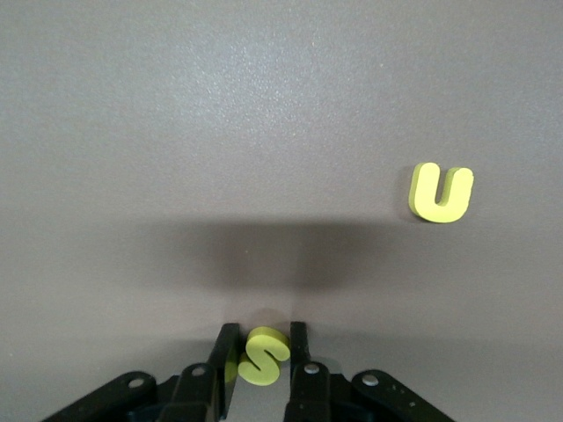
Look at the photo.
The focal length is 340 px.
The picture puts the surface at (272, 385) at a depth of 16.0 cm.
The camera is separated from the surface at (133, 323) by 15.5 cm.
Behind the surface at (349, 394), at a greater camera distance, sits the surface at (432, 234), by 3.9 cm.
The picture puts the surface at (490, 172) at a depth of 14.6 cm.
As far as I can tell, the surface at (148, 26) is 13.7 cm from the camera.
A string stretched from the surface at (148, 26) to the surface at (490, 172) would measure 15.6 cm.
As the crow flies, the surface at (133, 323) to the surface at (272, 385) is 7.0 cm.
